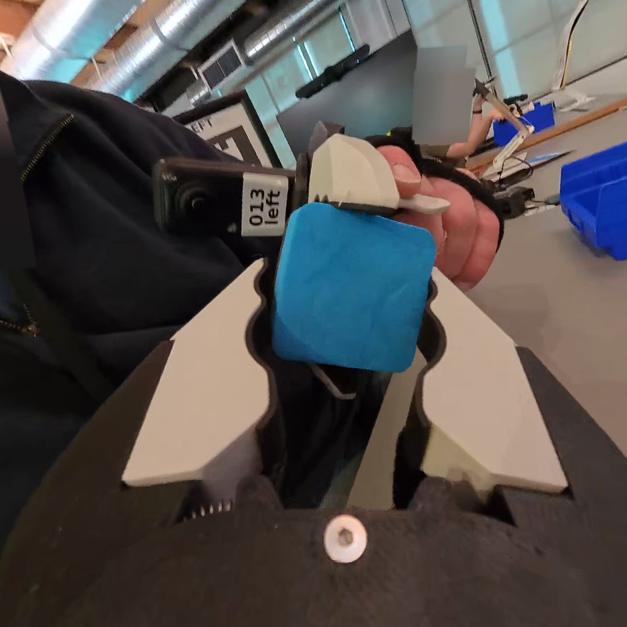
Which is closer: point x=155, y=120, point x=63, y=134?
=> Point x=63, y=134
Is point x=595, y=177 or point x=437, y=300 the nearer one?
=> Point x=437, y=300
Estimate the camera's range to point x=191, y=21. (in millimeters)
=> 3251 mm
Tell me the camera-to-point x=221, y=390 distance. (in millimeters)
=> 80 mm
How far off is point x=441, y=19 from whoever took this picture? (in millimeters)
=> 4030 mm
